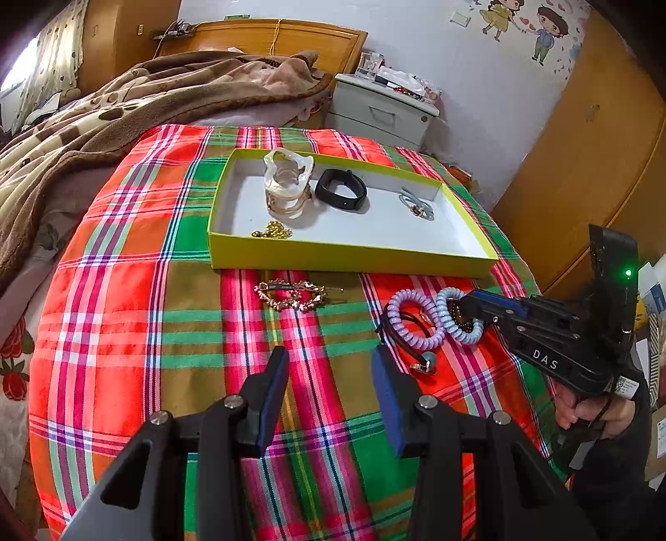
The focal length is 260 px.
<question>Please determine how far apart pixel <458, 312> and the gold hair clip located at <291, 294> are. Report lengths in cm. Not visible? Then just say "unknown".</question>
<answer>14.4 cm</answer>
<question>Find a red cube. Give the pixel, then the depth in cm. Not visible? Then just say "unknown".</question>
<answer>unknown</answer>
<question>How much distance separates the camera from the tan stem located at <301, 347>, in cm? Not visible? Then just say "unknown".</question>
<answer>unknown</answer>
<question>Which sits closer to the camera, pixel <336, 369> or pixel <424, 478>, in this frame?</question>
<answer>pixel <424, 478></answer>
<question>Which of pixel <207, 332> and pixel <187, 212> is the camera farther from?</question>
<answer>pixel <187, 212></answer>
